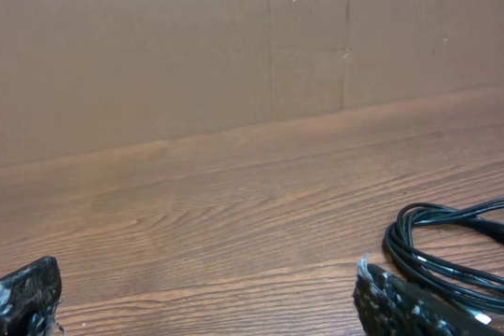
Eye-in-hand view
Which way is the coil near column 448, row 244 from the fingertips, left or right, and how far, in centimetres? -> Maybe 23.5 centimetres right.
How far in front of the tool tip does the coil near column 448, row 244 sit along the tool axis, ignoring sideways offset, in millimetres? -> That'd be 163 millimetres.
